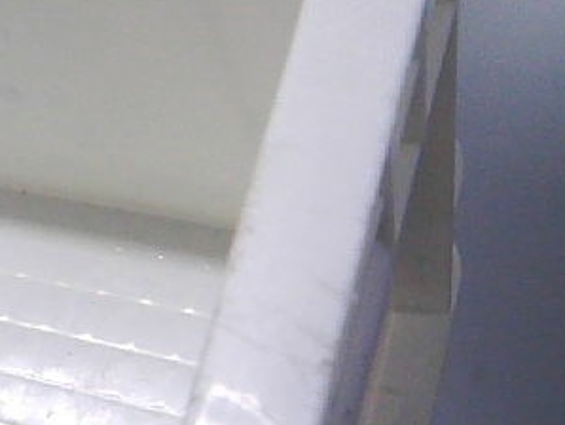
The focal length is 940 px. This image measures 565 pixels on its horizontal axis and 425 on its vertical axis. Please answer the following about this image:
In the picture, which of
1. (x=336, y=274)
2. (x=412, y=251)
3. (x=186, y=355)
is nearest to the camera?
(x=336, y=274)

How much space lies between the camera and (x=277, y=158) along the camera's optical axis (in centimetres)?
12.0

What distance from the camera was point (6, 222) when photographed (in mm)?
363

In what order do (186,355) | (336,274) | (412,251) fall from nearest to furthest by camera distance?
(336,274), (412,251), (186,355)

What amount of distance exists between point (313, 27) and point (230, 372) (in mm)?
50

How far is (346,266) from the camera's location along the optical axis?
11.2 cm

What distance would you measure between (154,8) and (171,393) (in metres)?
0.153

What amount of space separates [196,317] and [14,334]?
6.9cm

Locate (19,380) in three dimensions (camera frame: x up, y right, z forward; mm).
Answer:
(-63, -98, 339)

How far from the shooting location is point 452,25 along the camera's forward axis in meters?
0.174

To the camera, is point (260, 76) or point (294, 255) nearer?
point (294, 255)

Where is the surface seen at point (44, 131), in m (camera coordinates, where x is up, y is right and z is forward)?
(0.028, -0.083, 0.322)

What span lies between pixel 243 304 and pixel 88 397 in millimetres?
248

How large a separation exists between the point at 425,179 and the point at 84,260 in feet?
0.542

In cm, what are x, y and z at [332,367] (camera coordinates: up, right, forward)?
(-1.8, 0.6, 10.7)

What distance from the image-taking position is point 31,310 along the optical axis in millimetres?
347

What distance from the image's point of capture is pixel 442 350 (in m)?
0.452

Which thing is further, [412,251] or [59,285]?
[59,285]

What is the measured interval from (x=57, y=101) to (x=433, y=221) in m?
0.129

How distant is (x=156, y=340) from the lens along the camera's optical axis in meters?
0.348

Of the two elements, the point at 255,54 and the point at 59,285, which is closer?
the point at 255,54

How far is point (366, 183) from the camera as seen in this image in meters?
0.117

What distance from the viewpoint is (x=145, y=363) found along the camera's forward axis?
345 millimetres
